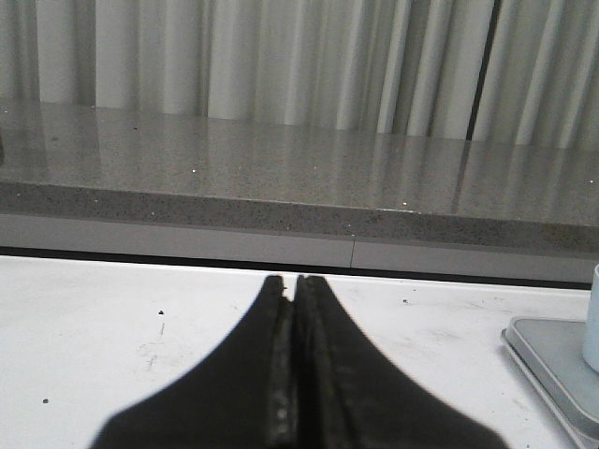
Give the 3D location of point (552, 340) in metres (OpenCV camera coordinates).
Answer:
(0.235, 0.128, 0.431)

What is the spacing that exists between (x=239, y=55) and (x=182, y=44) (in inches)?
5.15

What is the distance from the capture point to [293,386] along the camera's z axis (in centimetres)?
8.3

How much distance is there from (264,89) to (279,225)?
0.662 m

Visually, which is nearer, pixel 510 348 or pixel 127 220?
pixel 510 348

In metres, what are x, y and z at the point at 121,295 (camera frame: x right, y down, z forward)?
(-0.197, 0.101, 0.509)

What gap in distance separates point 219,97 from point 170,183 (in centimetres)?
57.5

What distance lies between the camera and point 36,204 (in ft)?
1.834

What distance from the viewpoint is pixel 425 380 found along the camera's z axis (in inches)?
16.53

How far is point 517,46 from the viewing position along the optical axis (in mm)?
1149

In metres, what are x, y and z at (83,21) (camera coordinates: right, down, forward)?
(-0.502, -0.424, 1.073)

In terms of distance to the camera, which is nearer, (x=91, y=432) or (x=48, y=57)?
(x=91, y=432)

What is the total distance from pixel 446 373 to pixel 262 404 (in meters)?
0.416

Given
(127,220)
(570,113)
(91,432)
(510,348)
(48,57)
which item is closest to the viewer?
(91,432)

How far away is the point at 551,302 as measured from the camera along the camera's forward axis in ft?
1.923

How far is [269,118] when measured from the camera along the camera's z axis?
46.57 inches

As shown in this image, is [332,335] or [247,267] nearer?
[332,335]

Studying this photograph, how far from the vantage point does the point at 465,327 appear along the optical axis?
510mm

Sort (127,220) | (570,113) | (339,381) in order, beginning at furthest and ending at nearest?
(570,113), (127,220), (339,381)

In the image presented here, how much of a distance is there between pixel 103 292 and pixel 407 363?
0.333 metres

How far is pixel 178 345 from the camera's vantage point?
1.422ft

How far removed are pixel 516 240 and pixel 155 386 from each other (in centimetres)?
46.6

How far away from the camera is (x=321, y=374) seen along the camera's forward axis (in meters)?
0.077
